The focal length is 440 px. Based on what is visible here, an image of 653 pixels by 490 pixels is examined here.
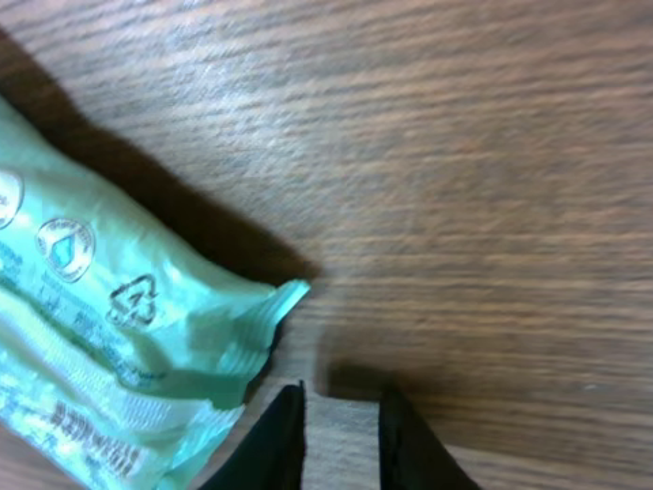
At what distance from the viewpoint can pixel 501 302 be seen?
8.1 cm

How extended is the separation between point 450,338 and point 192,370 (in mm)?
52

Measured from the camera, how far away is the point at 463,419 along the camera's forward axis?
0.296ft

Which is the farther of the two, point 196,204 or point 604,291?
point 196,204

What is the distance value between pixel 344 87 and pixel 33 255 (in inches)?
2.72

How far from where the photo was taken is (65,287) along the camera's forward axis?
88 millimetres

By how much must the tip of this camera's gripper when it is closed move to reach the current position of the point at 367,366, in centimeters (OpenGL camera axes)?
(0.6, 0.8, -0.1)

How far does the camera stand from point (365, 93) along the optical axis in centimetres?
8.1

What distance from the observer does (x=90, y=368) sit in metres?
0.09

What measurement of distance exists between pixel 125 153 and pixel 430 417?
0.09m

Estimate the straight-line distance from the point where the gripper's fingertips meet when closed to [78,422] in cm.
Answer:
5.9

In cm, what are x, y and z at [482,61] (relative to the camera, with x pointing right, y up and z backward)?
(2.6, 3.0, -7.2)

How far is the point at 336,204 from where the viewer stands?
0.09 m

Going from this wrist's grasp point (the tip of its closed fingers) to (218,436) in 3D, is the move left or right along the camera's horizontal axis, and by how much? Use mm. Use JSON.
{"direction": "left", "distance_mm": 27}

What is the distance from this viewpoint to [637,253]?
70mm

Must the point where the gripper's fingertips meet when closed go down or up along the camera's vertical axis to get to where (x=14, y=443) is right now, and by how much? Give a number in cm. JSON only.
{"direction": "down", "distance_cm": 3.7}

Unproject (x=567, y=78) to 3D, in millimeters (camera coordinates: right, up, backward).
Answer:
(38, 26, -68)

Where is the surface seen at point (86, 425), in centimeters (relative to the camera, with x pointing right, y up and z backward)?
(-5.3, -4.0, -9.8)

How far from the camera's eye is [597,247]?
72mm

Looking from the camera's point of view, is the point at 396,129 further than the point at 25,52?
No

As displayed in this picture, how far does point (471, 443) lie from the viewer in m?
0.09

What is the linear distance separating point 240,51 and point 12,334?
7.7 cm

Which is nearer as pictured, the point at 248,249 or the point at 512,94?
the point at 512,94

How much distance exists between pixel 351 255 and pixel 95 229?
0.05 meters

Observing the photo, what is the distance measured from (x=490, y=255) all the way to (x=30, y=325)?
9.3cm
